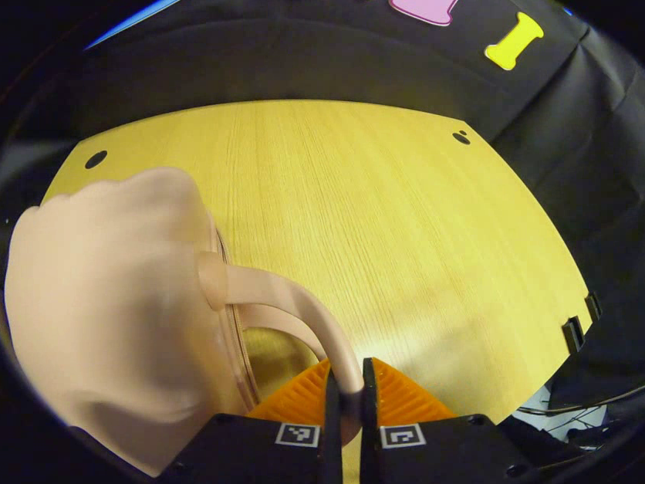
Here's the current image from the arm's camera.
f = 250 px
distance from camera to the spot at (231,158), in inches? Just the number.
14.0
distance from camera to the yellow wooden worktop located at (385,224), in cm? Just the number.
32.9
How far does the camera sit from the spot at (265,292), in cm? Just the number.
13.8
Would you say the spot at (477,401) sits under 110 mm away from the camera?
no
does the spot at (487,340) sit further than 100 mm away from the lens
yes
